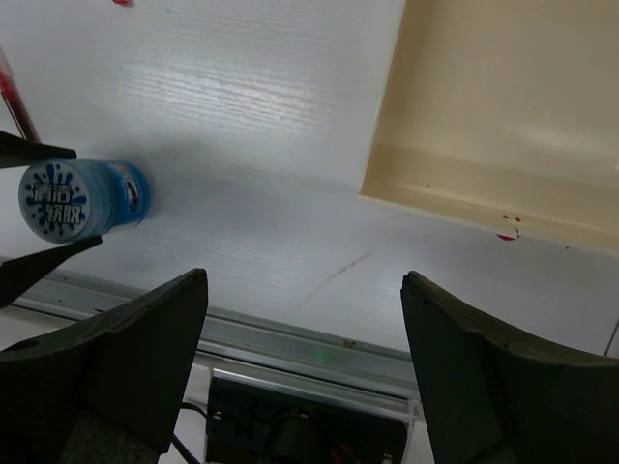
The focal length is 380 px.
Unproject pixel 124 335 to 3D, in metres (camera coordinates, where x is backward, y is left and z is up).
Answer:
(-0.087, 0.044, -0.025)

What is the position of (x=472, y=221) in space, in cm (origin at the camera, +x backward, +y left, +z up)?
(-24.3, -9.9, 0.5)

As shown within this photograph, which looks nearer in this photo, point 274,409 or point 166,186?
point 166,186

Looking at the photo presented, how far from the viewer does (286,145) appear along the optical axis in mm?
322

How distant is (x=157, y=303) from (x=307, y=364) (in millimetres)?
295

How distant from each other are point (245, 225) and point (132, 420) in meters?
0.259

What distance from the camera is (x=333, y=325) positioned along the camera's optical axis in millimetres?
355

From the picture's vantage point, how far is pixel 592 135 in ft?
0.924

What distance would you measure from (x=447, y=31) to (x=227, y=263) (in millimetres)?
266

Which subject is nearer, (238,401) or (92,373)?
(92,373)

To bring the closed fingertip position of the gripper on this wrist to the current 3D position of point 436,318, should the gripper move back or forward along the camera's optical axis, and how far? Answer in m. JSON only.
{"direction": "back", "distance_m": 0.044}

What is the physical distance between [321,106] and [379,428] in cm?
30.2

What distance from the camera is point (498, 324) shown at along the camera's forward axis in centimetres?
9.2

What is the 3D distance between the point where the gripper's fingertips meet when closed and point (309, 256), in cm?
19.3

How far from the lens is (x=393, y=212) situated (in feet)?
1.054

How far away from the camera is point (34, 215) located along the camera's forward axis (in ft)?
0.920

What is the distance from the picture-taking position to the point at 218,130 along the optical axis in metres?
0.328

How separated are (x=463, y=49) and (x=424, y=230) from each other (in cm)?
14.3

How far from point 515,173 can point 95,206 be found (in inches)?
12.63

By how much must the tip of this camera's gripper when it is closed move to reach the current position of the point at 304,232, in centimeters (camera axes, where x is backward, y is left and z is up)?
(-18.8, 0.6, 1.6)

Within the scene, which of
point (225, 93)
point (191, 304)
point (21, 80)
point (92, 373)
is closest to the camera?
point (92, 373)

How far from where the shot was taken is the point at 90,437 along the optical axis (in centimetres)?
7.5

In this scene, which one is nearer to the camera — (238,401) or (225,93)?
(225,93)

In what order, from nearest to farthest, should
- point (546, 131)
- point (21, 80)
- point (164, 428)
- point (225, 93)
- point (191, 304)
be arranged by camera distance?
point (164, 428) → point (191, 304) → point (546, 131) → point (225, 93) → point (21, 80)

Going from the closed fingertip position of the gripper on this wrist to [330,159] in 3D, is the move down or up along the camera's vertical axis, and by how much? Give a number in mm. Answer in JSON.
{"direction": "up", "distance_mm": 77}

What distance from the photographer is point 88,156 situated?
13.90 inches

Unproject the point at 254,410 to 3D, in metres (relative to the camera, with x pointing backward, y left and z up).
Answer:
(-0.381, 0.064, -0.183)
